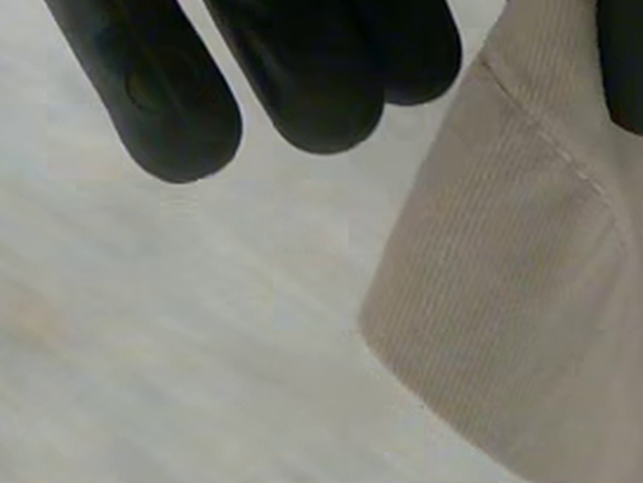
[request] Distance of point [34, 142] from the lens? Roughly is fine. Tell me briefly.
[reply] The distance between the lens and point [34, 142] is 612 mm.
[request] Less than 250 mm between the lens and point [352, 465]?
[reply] nope
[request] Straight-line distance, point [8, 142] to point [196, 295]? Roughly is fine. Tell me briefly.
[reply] The distance separating point [8, 142] and point [196, 295] is roughly 156 mm.
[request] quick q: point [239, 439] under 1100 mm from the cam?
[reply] yep
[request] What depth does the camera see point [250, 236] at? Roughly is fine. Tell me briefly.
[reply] Relative to the camera, point [250, 236] sits at a depth of 606 mm.
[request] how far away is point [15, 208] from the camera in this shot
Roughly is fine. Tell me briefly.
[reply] Point [15, 208] appears at a camera distance of 608 mm.
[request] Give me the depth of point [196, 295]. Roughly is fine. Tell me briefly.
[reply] The camera sees point [196, 295] at a depth of 602 mm.
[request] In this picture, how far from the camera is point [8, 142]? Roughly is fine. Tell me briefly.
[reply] From where the picture was taken, point [8, 142] is about 612 mm away.
